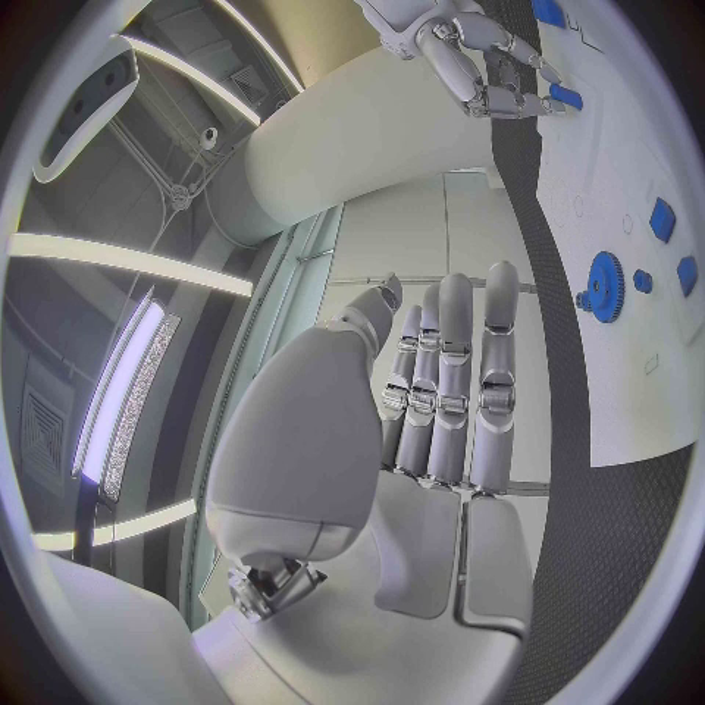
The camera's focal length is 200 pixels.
- From this vantage point, how far off is point (284, 157)? Round it.
- 1.1 meters
- Please tell me the depth of point (357, 201) as seen from the camera. Round it.
- 1.7 meters
- Estimate the distance that separates point (284, 157) and point (478, 175). Round it.
- 1.5 meters
- Is it point (347, 210) or point (350, 165) that's farther from the camera?
- Point (347, 210)
- What's the distance from my viewpoint to point (188, 466)? Round it.
- 1.1 meters
- Roughly how far is point (350, 165) from point (357, 201) in the actual scene? Round it.
- 0.6 meters
- What's the as-the-crow-flies distance from point (188, 466) to point (238, 307)? Round it.
- 1.1 meters
